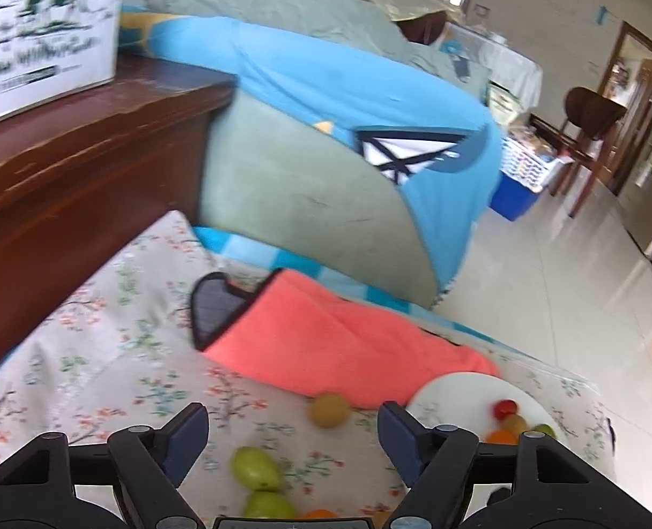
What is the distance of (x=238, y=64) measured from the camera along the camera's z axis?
15.38 inches

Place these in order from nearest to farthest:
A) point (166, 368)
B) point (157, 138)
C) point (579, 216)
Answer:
point (166, 368), point (157, 138), point (579, 216)

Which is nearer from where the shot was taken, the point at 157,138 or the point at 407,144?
the point at 157,138

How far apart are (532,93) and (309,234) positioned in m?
2.230

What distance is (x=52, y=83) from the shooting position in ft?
0.761

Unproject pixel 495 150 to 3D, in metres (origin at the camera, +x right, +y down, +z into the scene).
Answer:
(0.170, -0.118, 0.368)

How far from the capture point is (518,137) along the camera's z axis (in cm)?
153.1

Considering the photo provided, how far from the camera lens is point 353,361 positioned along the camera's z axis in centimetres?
32.7

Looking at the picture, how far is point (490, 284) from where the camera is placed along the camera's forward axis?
1192 millimetres

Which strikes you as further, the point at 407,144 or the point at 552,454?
the point at 407,144

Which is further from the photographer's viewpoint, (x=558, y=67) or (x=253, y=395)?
(x=558, y=67)

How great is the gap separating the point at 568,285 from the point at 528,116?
1581 mm

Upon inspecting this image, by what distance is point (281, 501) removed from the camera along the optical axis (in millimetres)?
214

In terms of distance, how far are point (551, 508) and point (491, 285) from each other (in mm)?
1236

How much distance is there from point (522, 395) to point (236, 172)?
0.400 m

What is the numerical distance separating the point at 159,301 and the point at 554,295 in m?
1.364

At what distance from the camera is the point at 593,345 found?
1.127 metres

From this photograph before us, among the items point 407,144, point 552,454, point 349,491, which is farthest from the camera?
point 407,144

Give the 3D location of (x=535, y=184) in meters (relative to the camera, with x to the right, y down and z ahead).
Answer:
(0.902, -0.366, 1.543)

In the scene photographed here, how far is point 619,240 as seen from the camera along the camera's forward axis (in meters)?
2.322

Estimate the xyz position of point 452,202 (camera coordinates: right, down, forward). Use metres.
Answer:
(0.129, -0.066, 0.394)

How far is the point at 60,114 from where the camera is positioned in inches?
8.82

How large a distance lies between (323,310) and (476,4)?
4.660m
